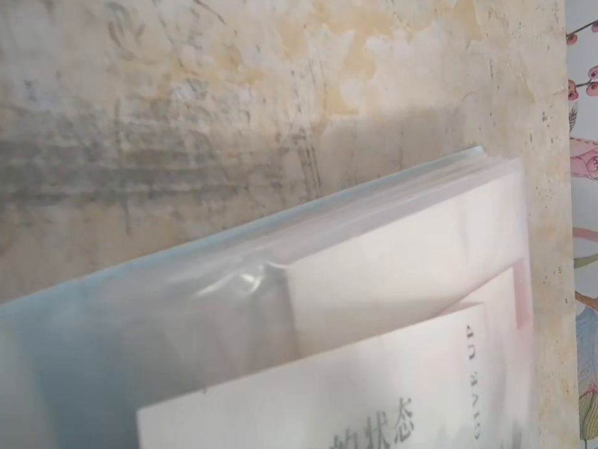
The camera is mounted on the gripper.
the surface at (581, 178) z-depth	511 millimeters
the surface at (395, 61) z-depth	185 millimeters
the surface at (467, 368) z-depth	138 millimeters
